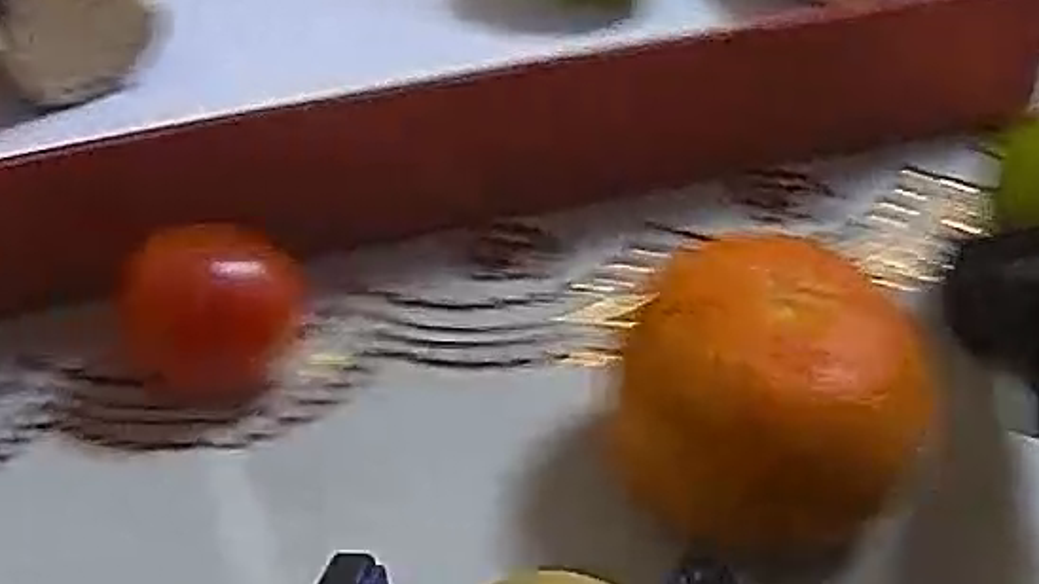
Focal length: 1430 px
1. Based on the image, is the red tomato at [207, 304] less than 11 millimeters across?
No.
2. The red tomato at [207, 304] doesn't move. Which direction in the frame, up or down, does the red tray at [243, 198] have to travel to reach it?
Down.
